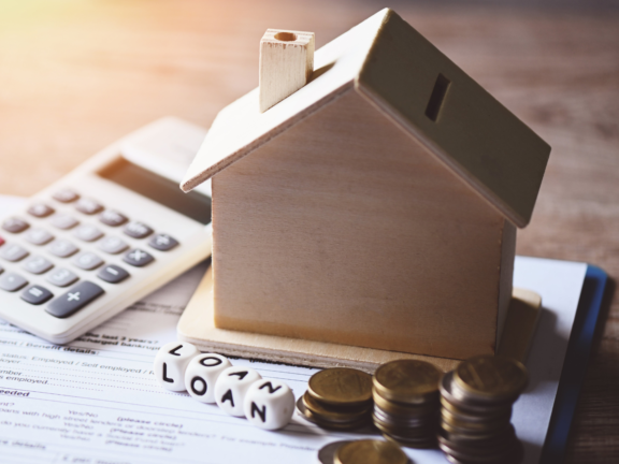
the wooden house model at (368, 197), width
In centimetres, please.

9.7 centimetres

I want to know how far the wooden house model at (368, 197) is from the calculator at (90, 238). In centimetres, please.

11.7 centimetres

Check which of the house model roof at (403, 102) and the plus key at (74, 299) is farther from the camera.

the plus key

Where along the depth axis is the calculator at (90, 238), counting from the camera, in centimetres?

43.1 centimetres

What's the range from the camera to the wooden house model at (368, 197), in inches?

13.9 inches

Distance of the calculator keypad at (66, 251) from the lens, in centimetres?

42.6 centimetres

